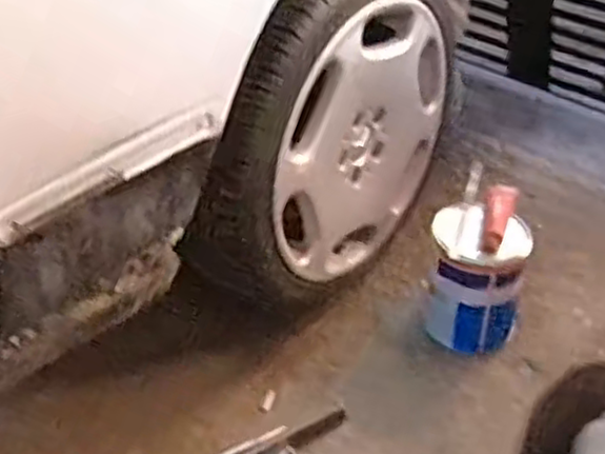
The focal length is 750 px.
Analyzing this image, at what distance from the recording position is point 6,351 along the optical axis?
0.921 m

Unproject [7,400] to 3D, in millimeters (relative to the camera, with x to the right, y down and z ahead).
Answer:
(-468, 277, 1197)

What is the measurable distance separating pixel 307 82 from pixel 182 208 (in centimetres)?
25.0

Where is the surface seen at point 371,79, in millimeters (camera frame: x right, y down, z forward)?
(112, -238, 1210)

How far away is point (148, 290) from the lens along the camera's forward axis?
3.660ft

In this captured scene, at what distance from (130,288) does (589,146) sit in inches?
49.58

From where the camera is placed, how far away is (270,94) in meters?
1.053

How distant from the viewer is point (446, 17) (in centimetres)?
131.5

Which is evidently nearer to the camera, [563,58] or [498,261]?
[498,261]

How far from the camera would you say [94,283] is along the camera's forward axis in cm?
98.8

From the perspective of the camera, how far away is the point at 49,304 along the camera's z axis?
92.1 cm

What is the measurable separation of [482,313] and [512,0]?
0.927 m

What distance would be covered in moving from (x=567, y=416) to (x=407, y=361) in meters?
0.936

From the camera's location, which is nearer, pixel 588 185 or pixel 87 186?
pixel 87 186

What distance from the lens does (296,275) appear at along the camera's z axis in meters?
1.259

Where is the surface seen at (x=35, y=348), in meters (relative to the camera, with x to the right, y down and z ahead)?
(-0.347, 0.157, 0.978)

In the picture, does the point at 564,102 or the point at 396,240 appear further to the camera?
the point at 564,102

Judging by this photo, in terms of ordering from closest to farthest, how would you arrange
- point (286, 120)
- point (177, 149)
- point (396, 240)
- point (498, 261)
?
point (177, 149), point (286, 120), point (498, 261), point (396, 240)

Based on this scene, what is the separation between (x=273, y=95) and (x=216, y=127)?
0.376ft

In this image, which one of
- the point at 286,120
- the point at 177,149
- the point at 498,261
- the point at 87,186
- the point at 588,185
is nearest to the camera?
the point at 87,186

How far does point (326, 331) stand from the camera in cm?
134.5

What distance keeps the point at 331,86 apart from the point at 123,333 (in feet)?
1.749

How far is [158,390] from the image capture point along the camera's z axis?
4.128 ft
